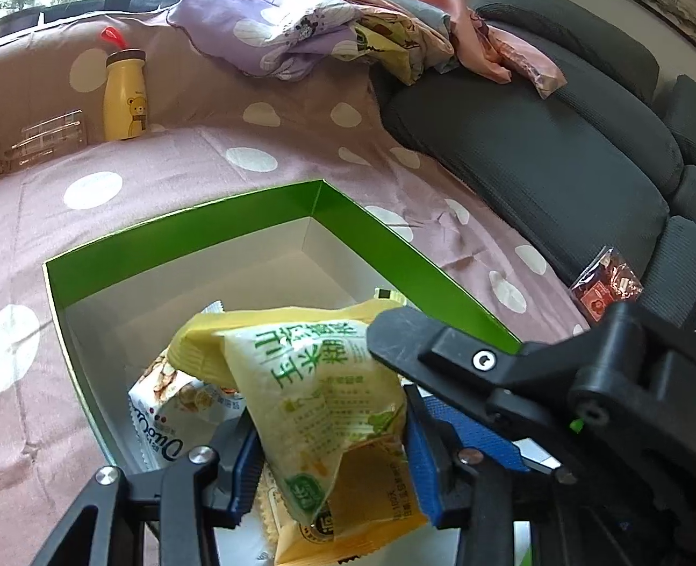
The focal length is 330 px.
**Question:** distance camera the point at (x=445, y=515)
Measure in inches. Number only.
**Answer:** 2.3

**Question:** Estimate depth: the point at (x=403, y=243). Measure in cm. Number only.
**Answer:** 21.5

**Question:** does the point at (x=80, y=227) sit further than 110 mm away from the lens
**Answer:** yep

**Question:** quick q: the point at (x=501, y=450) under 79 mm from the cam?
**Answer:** nope

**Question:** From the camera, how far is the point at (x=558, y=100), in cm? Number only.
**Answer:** 54.9

